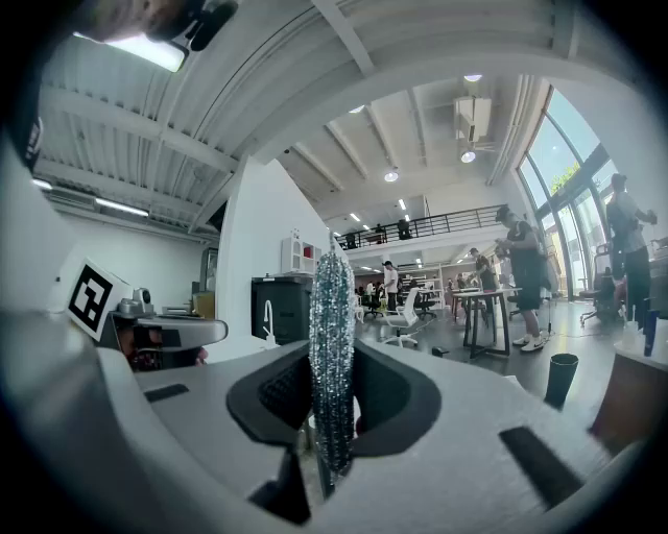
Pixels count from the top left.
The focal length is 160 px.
[INFO] the spot at pixel (220, 295) vs the spot at pixel (334, 225) farther: the spot at pixel (334, 225)
[INFO] estimated 3D distance, the spot at pixel (446, 225) to the spot at pixel (333, 163): 4.7 m
[INFO] camera-to-spot at pixel (325, 205) distance: 6.7 m
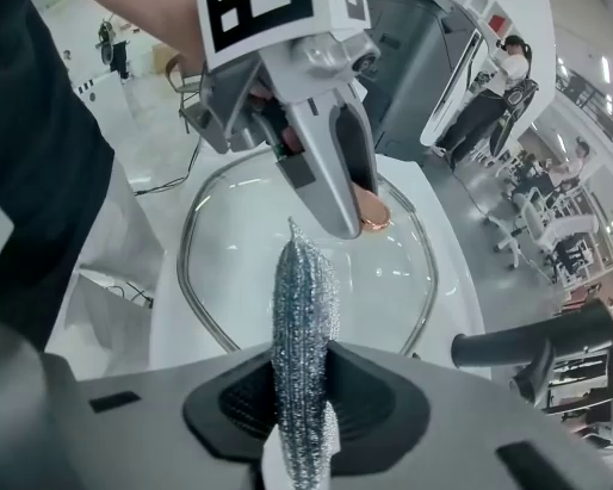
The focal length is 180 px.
[INFO] the scrubber at pixel (303, 336) vs the spot at pixel (366, 261) farther: the spot at pixel (366, 261)
[INFO] camera-to-lid at pixel (396, 281) distance: 0.2 m
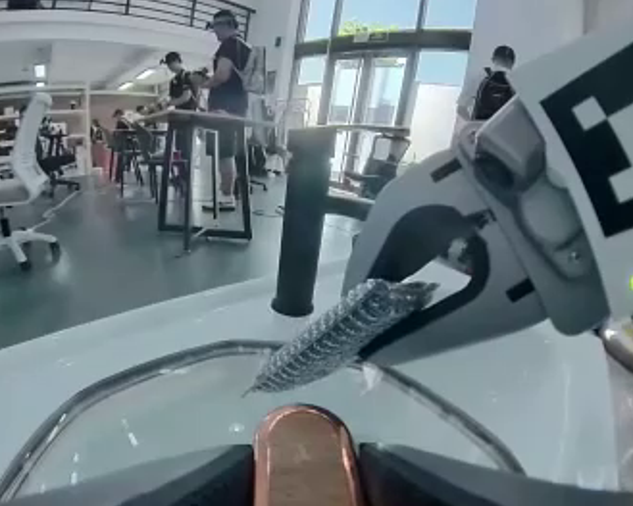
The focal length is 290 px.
[INFO] the spot at pixel (416, 326) vs the spot at pixel (558, 181) farther: the spot at pixel (416, 326)
[INFO] camera-to-spot at pixel (547, 295) distance: 0.1 m
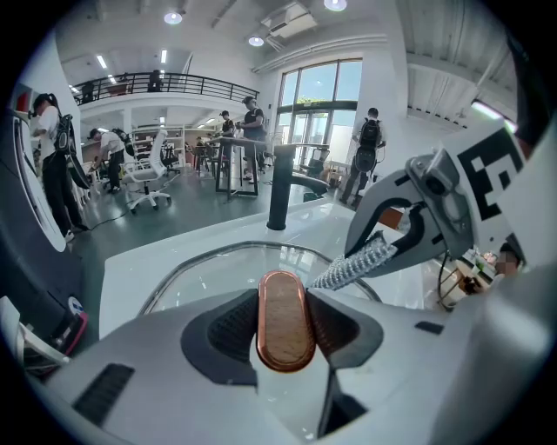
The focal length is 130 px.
[INFO] the spot at pixel (325, 190) vs the spot at pixel (330, 112) farther: the spot at pixel (330, 112)
[INFO] camera-to-spot at pixel (198, 161) distance: 3.2 m
